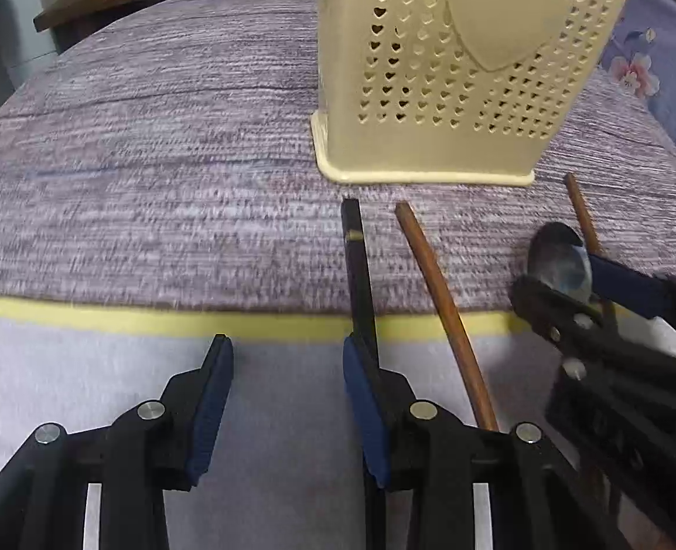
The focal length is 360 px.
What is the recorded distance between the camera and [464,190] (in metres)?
0.182

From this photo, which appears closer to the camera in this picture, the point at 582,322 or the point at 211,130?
the point at 582,322

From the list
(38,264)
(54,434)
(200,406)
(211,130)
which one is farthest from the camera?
(211,130)

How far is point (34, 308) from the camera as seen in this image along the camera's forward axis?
12.1 cm

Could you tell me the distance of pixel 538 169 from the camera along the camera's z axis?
20.4cm

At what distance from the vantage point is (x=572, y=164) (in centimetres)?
21.4

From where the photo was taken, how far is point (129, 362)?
119mm

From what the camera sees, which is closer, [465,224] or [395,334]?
[395,334]

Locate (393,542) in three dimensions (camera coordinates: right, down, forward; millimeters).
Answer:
(23, 92, 98)

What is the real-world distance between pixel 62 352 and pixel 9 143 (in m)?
0.197

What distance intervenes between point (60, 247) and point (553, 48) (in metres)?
0.250

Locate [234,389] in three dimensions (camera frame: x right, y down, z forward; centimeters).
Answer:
(-3.6, 4.1, 12.0)

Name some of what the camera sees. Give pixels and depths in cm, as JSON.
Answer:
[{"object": "table", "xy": [112, 187], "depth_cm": 16.0}, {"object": "black chopstick", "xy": [361, 281], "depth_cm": 14.7}]

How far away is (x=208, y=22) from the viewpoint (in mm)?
279

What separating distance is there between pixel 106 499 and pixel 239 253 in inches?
4.54

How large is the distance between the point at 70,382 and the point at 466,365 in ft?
0.514

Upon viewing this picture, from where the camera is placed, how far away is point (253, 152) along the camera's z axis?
0.592ft

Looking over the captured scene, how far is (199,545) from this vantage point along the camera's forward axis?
0.293ft
